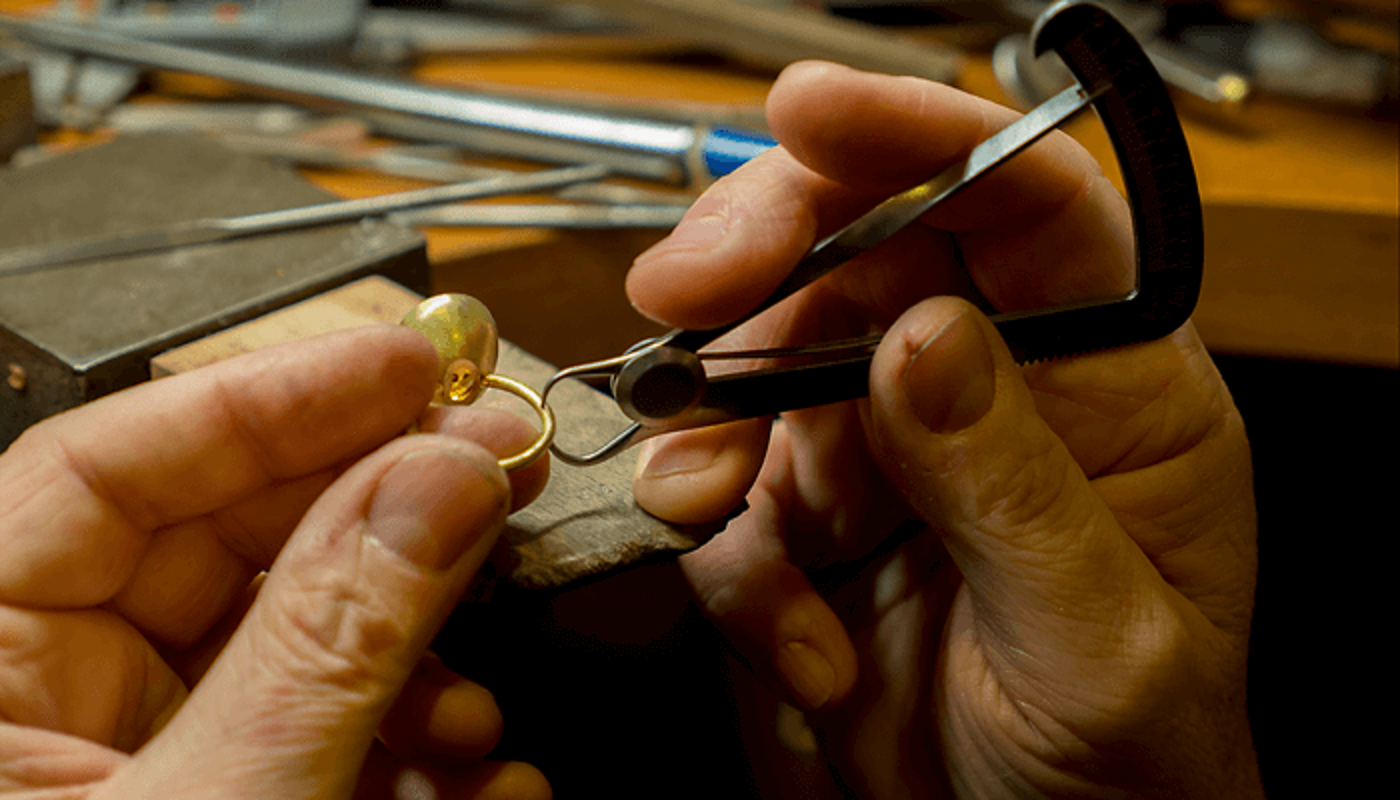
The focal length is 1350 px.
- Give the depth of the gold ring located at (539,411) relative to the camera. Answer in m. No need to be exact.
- 0.24m
